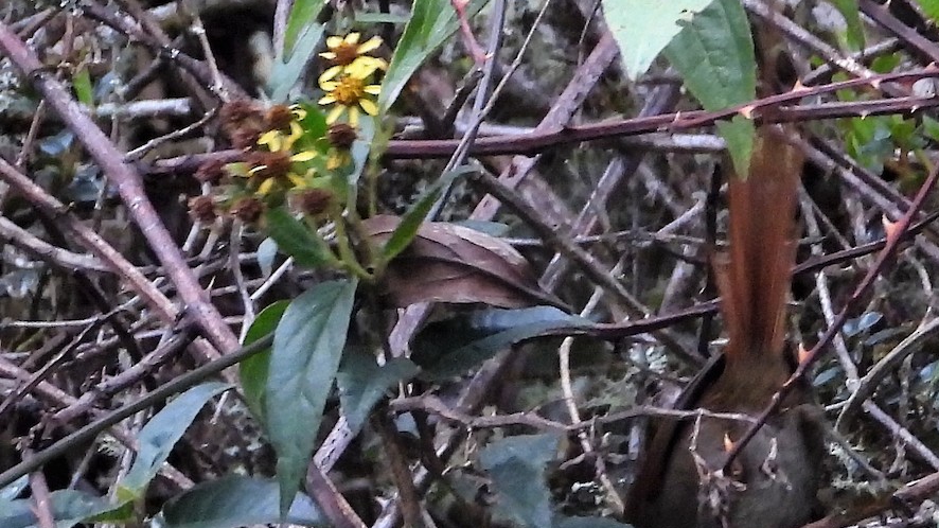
Report the point-to-point distance between the dead leaf at pixel column 456, row 267 and the flower cluster at pixel column 295, row 142. Use centimeters. No need to be exact. Spell it out. Six centimetres
Give me the longest visible dimension of the flower cluster. Use centimeters. No need to be exact. Spell it out. Seven centimetres
Determine whether the dead leaf at pixel column 456, row 267 is wider than 0.94 centimetres. Yes
what length is the dead leaf at pixel column 456, row 267
Use centimeters. No need to be exact. Spell it out. Six centimetres
How far from the camera would you say the green leaf at pixel column 303, row 376 is in centimeters? No need to be exact. Spell it out. Fifty-four centimetres
Please estimate the real-world length of the green leaf at pixel column 303, row 376, taking its longest visible dimension. Use centimeters. No need to be exact. Spell it out. Six centimetres
